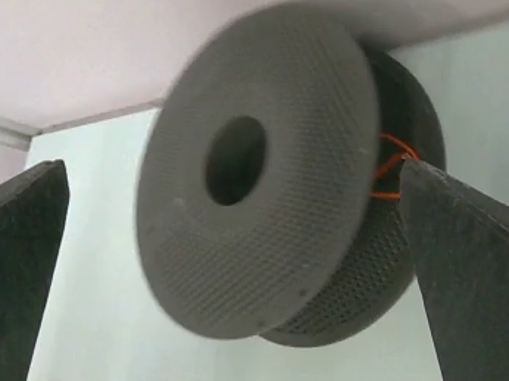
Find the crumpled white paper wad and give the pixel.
I'd need a view that shows the crumpled white paper wad, and this one doesn't.
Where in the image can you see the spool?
column 267, row 187
